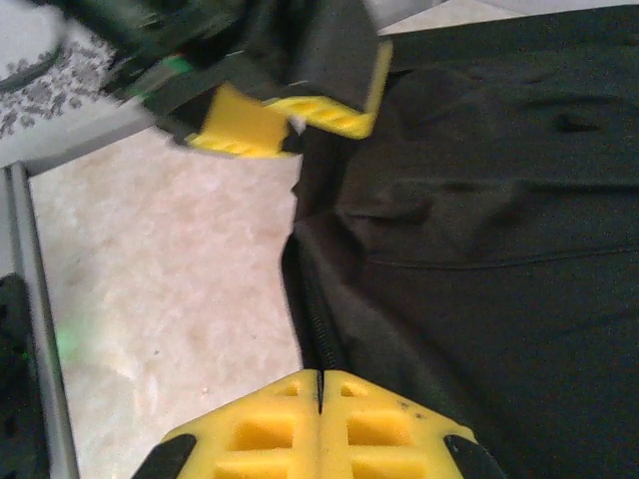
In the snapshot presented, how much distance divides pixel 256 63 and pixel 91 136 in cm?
50.6

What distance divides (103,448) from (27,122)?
424 millimetres

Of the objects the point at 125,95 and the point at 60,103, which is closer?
the point at 125,95

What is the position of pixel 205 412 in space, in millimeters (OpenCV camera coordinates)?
(-77, 113, 261)

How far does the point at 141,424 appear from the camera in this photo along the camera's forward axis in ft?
0.857

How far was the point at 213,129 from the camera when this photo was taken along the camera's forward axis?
0.186m

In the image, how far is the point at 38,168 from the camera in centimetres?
51.2

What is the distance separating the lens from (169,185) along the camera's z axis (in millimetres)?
425

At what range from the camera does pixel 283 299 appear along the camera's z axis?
0.310 meters

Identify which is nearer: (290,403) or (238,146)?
(290,403)

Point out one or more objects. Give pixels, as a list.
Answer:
- bag (479, 249)

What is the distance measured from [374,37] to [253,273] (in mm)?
221

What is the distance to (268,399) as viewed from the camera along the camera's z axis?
7.6cm

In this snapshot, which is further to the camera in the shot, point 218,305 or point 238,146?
point 218,305

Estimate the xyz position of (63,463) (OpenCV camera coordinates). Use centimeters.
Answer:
(-16.6, 14.3, 25.2)

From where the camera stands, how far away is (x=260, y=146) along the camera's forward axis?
0.205 metres

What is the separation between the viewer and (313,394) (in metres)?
0.078

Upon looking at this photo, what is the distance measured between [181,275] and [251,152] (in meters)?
0.175
